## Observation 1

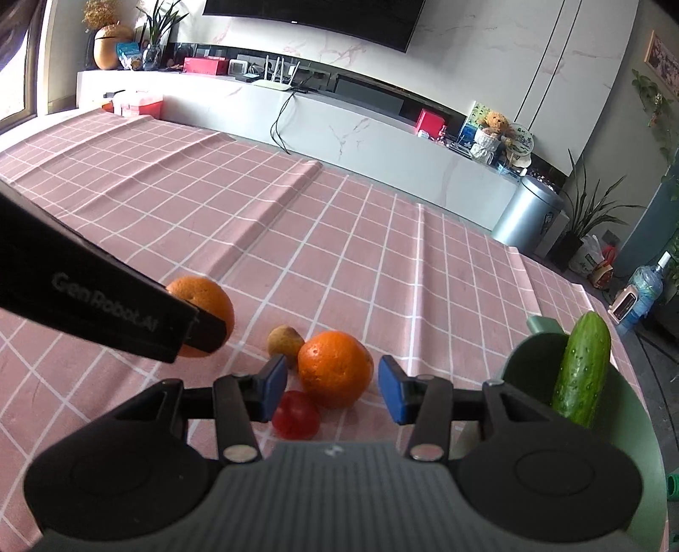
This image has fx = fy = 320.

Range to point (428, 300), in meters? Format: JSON {"result_m": 0.29}
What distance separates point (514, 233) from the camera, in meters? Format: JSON {"result_m": 1.35}
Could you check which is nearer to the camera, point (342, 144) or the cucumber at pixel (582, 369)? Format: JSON {"result": "cucumber at pixel (582, 369)"}
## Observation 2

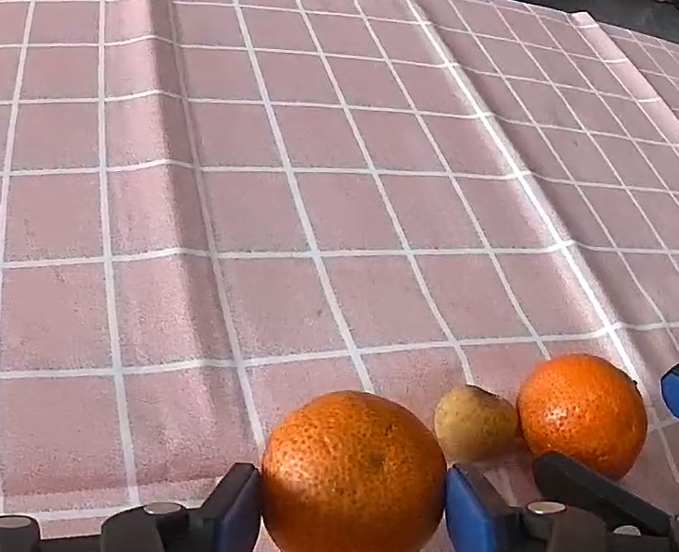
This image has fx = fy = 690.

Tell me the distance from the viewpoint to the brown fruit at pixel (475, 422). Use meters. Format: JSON {"result_m": 0.21}
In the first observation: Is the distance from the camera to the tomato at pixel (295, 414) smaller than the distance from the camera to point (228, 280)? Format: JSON {"result": true}
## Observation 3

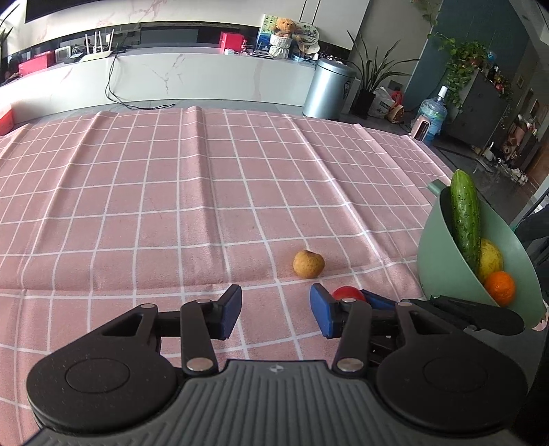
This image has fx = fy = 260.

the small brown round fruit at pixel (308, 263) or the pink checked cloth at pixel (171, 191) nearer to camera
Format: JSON {"result": "small brown round fruit"}
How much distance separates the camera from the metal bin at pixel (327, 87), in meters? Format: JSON {"result_m": 1.35}
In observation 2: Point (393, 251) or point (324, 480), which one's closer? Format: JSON {"result": "point (324, 480)"}
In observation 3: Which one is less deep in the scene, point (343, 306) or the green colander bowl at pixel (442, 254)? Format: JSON {"result": "point (343, 306)"}
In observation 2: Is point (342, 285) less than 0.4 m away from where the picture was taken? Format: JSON {"result": true}
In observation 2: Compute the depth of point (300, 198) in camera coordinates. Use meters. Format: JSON {"result_m": 0.28}
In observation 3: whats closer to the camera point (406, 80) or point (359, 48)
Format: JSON {"result": "point (359, 48)"}
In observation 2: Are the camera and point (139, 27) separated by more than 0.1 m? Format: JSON {"result": true}
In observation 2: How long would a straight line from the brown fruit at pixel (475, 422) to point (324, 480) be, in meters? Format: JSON {"result_m": 0.08}
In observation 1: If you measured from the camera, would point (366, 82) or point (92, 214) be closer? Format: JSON {"result": "point (92, 214)"}
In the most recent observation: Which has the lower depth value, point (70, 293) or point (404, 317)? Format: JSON {"result": "point (404, 317)"}
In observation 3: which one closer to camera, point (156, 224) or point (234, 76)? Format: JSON {"result": "point (156, 224)"}
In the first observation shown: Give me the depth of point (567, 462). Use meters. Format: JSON {"result_m": 0.04}
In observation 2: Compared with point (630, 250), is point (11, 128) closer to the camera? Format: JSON {"result": true}
